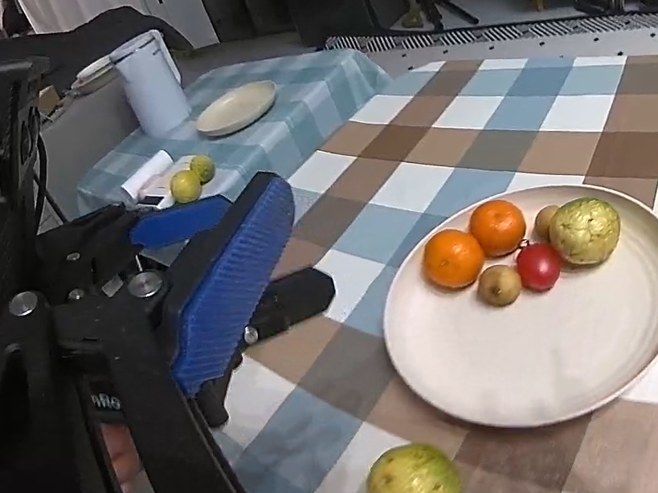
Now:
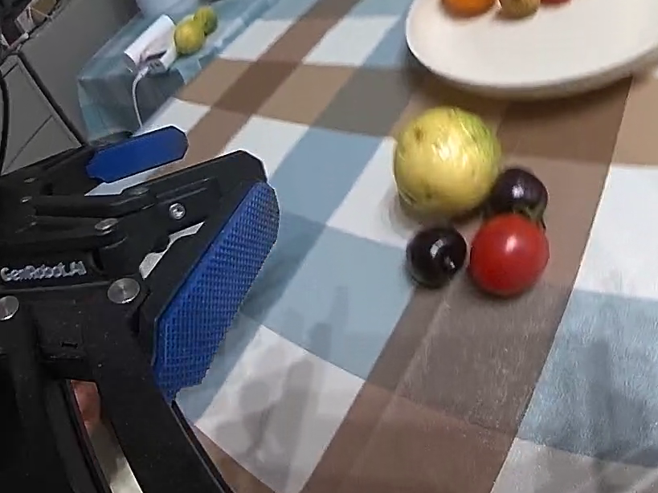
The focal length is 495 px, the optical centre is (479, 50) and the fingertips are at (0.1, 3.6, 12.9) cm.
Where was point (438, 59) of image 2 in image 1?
[412, 362]
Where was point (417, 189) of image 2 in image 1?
out of view
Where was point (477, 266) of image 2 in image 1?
out of view
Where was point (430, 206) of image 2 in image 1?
out of view
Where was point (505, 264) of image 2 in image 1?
out of view
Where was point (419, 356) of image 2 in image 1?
out of view
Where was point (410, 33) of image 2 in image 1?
[388, 315]
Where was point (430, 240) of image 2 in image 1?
out of view
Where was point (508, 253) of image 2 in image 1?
out of view
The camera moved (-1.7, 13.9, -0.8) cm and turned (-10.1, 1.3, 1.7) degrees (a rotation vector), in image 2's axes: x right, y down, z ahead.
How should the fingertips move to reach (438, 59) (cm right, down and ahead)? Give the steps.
Same point in image 1: (412, 362)
Lens distortion: too large to triangulate
Depth ≈ 31.2 cm
Right of the camera = (x - centre x) * depth / focal length = (438 - 479) * 31.2 / 495 = -2.6 cm
Down from the camera = (y - centre y) * depth / focal length = (59 - 50) * 31.2 / 495 = 0.6 cm
Offset = (right, down, depth) - fingertips = (-2.6, 0.6, 31.2) - (0.1, 3.6, 12.9) = (-2.7, -3.0, 18.3) cm
If I closed now, would that point be between the fingertips? no
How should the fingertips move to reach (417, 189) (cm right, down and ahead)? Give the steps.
Same point in image 1: out of view, so can't triangulate
Depth ≈ 20.0 cm
Right of the camera ≈ -2.6 cm
Down from the camera ≈ 5.8 cm
Offset = (right, down, depth) - fingertips = (-2.6, 5.8, 20.0) - (0.1, 3.6, 12.9) = (-2.7, 2.2, 7.1) cm
If I closed now, would that point be between the fingertips? no
